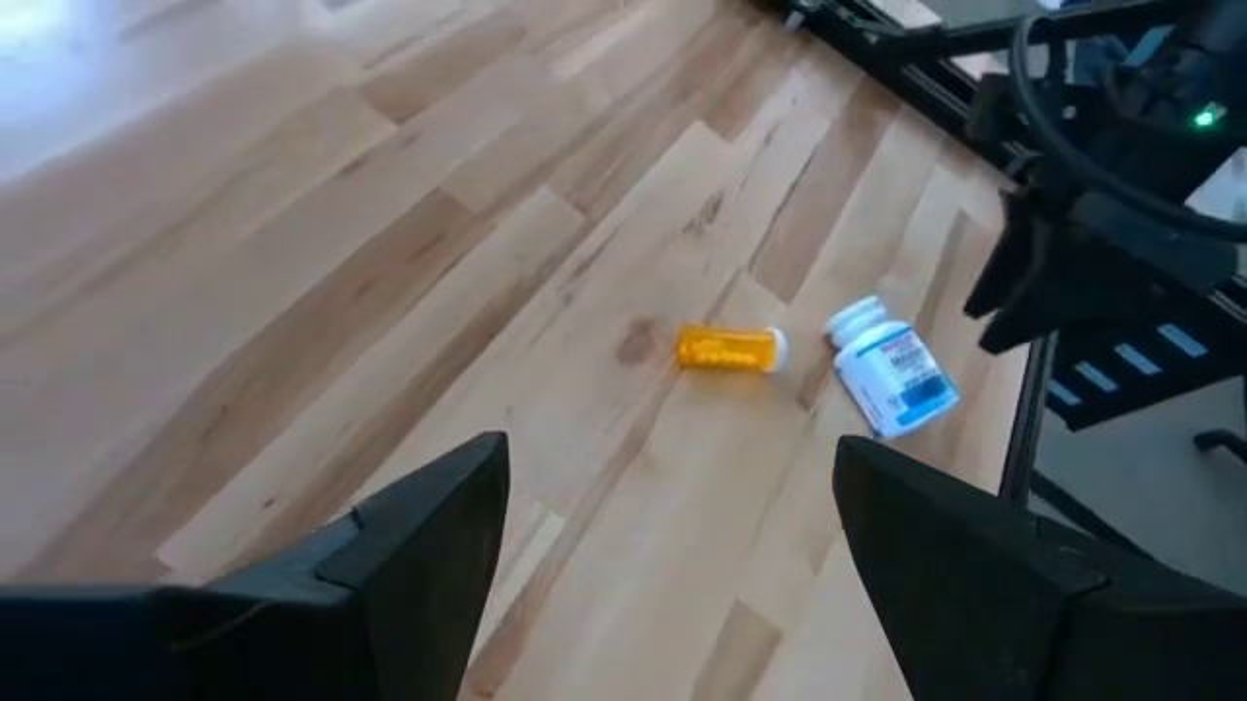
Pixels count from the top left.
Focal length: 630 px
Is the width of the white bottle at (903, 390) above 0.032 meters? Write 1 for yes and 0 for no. 1
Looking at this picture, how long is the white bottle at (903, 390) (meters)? 0.083 meters
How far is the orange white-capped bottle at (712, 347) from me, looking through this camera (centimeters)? 37.2 centimeters
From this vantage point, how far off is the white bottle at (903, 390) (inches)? 14.7 inches
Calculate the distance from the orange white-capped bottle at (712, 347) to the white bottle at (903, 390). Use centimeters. 11.7 centimeters
